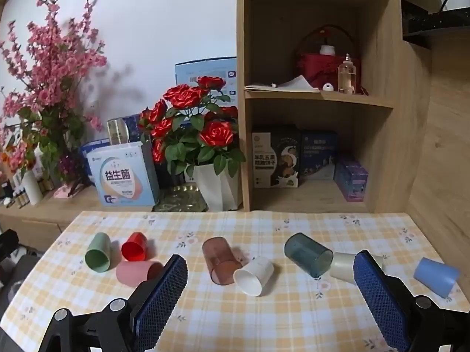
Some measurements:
Q1. Suppose the frame gets spun around a half turn. Would the blue cup seen at (437, 275) then be to the right or left of the green cup seen at (97, 257)?
A1. left

Q2. Would pushing the teal cup seen at (313, 257) toward the red cup seen at (133, 249) send it rightward in this image?
A2. no

Q3. If the image were flipped so that up becomes down, which side of the green cup seen at (97, 257) would the teal cup seen at (313, 257) be on, right or left?
A3. right

Q4. If the photo were mistakenly rotated 180 degrees and then flipped left-to-right, which side of centre would the blue cup seen at (437, 275) be on, right or left?
A4. right

Q5. Suppose a sheet of paper hides the photo's right half. Would most of the red cup seen at (133, 249) be hidden?
A5. no

